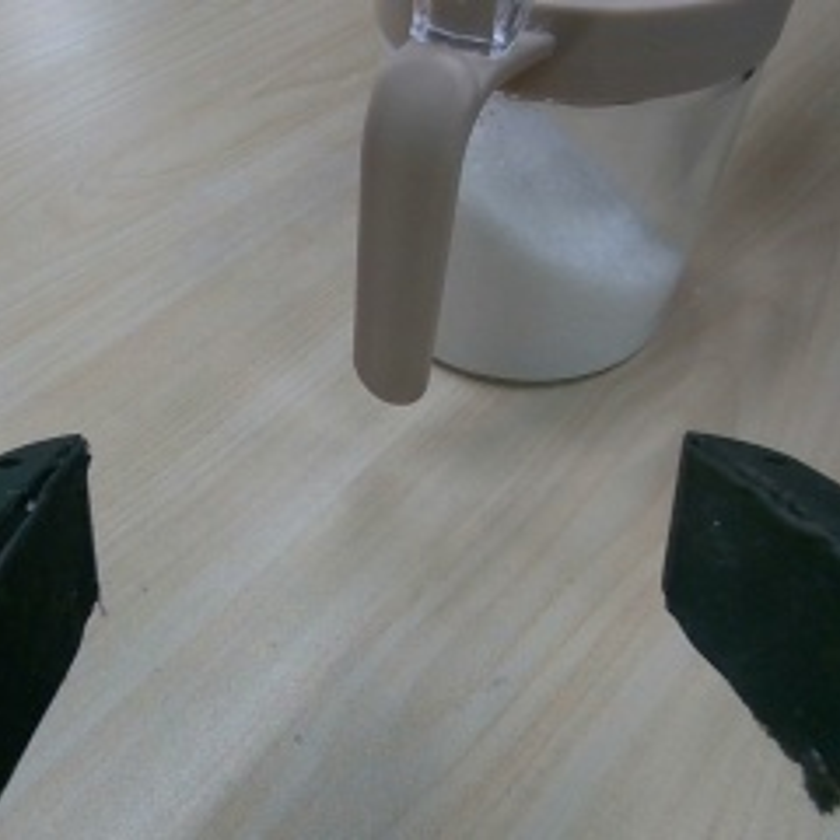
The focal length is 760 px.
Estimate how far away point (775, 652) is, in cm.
7.7
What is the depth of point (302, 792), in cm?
13.2
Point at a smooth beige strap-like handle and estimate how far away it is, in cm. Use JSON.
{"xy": [439, 82], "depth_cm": 11.9}
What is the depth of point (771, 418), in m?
0.185
